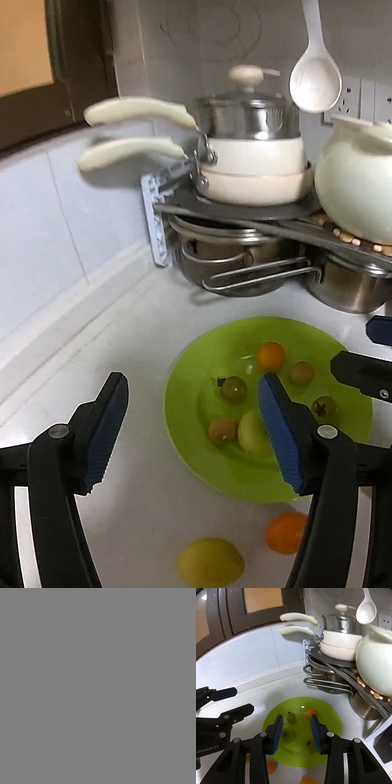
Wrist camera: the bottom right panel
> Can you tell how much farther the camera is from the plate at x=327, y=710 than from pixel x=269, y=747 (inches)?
7.8 inches
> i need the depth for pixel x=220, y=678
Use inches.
13.6 inches
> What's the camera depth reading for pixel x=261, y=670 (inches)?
16.1 inches
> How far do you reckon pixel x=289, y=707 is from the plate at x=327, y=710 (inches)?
4.7 inches
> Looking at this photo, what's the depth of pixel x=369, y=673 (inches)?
5.3 inches
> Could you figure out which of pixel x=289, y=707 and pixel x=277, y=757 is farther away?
Pixel x=289, y=707
